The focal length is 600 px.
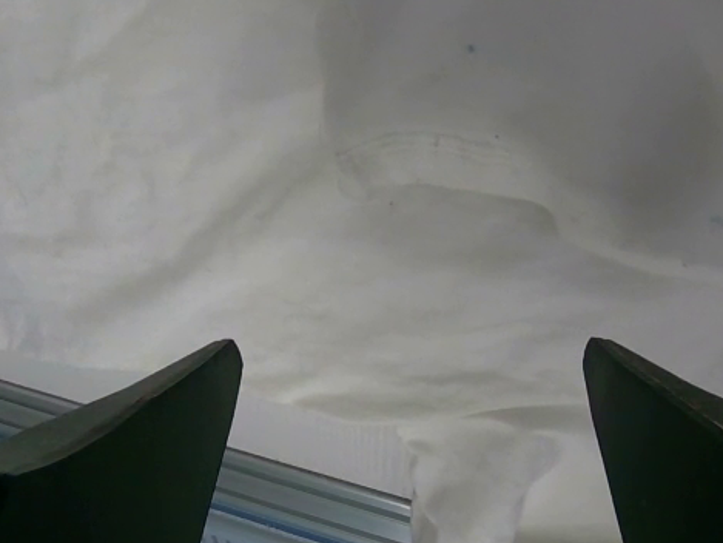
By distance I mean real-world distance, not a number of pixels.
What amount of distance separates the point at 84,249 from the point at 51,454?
212 millimetres

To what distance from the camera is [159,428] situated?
108 mm

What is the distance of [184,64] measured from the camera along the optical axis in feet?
0.657

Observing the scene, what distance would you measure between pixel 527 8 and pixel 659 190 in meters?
0.062

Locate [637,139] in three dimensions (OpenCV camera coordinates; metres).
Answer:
(0.075, -0.036, 0.159)

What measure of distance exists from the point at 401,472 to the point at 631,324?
150 millimetres

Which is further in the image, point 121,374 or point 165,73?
point 121,374

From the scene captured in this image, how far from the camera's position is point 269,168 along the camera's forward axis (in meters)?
0.212

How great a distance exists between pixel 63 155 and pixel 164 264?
56mm

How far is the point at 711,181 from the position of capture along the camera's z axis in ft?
0.516

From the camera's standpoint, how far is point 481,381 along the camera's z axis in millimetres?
232

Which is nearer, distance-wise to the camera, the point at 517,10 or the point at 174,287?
the point at 517,10

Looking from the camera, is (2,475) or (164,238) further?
(164,238)

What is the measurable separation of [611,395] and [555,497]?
15.7cm

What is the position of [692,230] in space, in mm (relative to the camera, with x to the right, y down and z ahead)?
(97, -12, 167)

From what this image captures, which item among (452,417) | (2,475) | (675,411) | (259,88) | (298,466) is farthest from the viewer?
(298,466)

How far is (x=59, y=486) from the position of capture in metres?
0.079

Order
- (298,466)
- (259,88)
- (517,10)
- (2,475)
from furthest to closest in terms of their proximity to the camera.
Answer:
(298,466)
(259,88)
(517,10)
(2,475)

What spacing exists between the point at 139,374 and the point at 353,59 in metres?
0.217

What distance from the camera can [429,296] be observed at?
21.9 centimetres

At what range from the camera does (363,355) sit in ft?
0.815

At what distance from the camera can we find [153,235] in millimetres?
254

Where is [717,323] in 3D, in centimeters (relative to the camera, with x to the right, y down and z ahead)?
(11.3, 1.6, 18.1)
